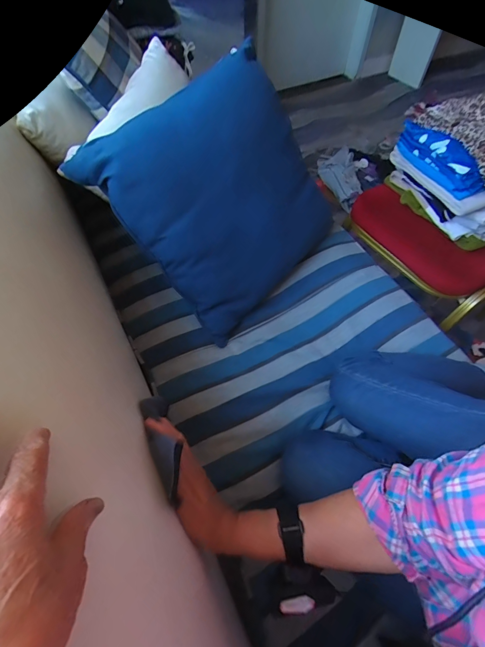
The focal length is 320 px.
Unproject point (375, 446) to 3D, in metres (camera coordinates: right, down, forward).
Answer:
(0.240, 0.222, 0.578)

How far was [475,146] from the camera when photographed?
718 millimetres

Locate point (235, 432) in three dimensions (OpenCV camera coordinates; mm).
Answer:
(-13, 208, 610)

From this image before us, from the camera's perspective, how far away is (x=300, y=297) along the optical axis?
32.60 inches

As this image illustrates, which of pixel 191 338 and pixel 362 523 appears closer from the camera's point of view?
pixel 362 523

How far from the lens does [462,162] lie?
2.381 feet

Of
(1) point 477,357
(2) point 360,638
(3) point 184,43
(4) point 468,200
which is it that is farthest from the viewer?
(1) point 477,357

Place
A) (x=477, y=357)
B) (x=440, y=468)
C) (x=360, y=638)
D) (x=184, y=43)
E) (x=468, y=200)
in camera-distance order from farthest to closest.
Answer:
(x=477, y=357), (x=184, y=43), (x=468, y=200), (x=360, y=638), (x=440, y=468)

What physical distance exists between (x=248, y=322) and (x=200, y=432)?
0.276 m

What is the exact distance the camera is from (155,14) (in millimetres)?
939

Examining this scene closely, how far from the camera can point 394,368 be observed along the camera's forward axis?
596mm

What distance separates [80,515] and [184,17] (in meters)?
2.608

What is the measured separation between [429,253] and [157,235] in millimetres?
679

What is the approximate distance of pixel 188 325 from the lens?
28.81 inches

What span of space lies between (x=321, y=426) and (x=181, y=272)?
0.424 metres

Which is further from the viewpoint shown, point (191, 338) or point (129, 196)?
point (191, 338)

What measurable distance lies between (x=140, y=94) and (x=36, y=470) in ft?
2.612

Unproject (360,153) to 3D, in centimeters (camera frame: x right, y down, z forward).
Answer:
(75.2, -107.8, 203.4)

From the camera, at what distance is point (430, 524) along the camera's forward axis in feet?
0.936

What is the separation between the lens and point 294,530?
0.363m

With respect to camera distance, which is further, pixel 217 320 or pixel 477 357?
pixel 477 357

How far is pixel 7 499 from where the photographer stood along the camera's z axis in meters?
0.173

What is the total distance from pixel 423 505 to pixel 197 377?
1.567 ft
